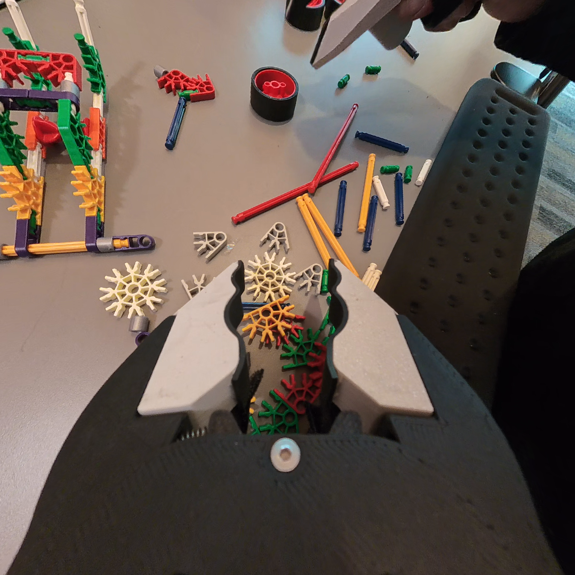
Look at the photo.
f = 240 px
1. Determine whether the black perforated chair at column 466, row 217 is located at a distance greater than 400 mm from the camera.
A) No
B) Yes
A) No
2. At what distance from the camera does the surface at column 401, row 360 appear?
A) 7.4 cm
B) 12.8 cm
A) 7.4 cm
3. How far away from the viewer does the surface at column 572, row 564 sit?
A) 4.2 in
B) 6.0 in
A) 4.2 in
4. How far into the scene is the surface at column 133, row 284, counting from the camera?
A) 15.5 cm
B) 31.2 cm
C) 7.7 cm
A) 15.5 cm
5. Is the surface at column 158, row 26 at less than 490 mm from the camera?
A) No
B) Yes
B) Yes
